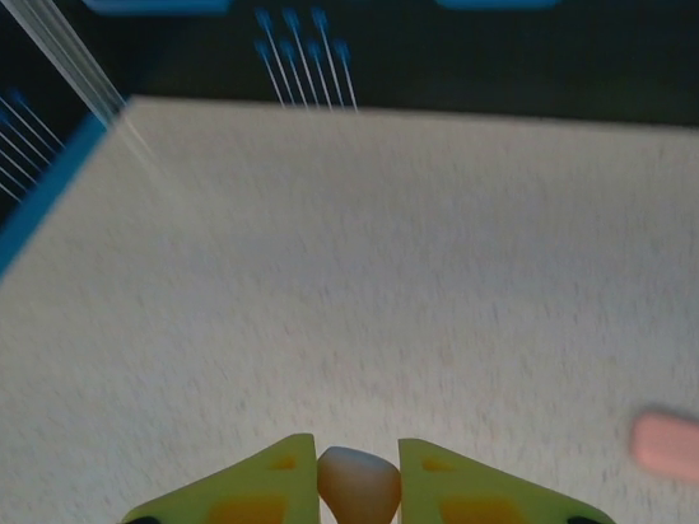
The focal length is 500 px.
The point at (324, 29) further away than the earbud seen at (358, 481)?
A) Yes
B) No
A
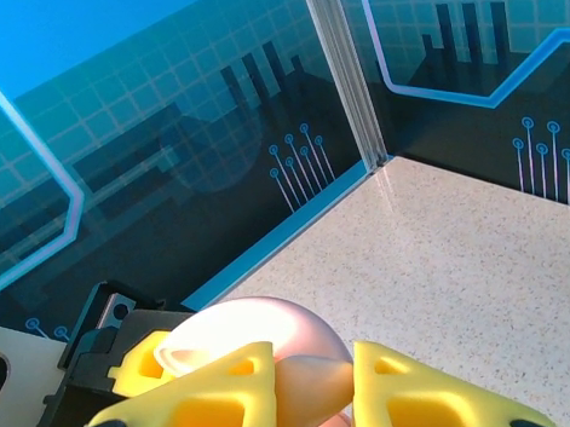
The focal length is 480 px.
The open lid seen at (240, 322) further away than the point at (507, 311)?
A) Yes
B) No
B
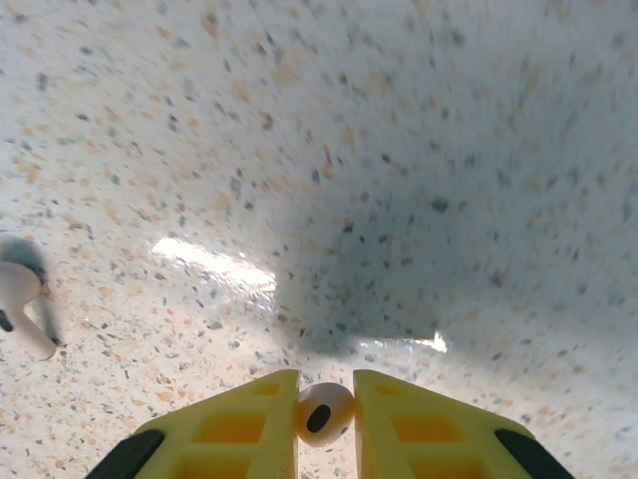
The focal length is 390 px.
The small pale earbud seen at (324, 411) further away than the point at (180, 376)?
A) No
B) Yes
A
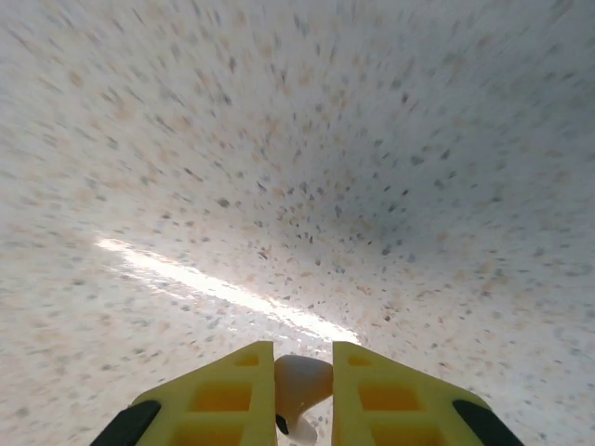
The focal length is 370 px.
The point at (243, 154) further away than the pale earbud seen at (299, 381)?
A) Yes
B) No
A
